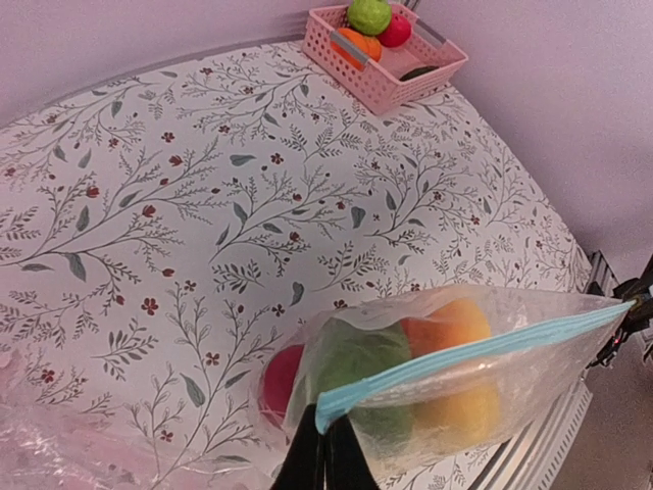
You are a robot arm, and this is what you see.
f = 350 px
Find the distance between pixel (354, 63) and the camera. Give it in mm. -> 494 mm
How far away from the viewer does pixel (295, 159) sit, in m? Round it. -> 0.44 m
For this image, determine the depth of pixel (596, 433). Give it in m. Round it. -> 0.41 m
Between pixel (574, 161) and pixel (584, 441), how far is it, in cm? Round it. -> 55 cm
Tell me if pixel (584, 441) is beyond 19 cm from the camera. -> yes
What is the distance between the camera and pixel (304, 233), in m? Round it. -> 0.40 m
